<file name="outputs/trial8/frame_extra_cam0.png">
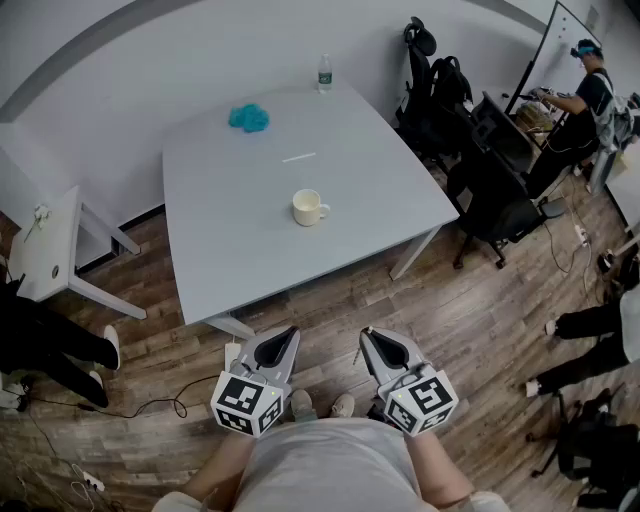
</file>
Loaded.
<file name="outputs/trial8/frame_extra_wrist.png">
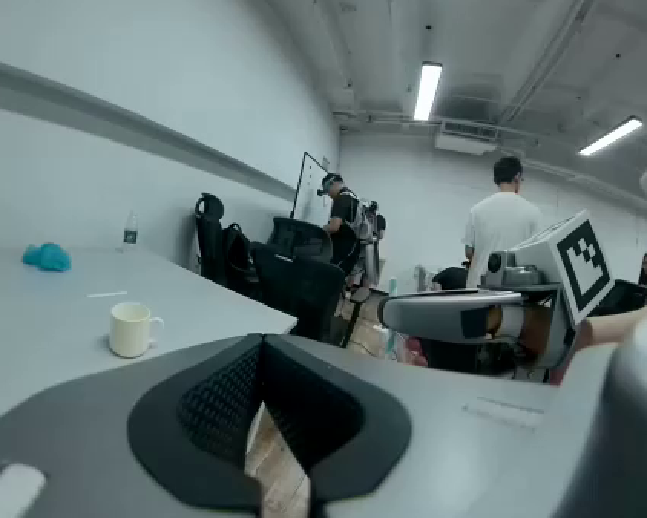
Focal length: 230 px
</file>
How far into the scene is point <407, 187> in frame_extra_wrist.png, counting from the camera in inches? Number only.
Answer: 168.7
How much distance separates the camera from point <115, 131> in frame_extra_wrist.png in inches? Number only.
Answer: 31.1
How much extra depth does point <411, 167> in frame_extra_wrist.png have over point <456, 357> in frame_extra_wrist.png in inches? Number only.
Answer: 159.3
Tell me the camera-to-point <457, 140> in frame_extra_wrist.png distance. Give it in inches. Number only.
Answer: 138.1
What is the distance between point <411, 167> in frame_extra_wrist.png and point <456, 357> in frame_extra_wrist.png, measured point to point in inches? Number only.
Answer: 184.6
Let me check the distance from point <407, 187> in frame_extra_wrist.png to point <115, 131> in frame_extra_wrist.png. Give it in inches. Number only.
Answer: 175.0
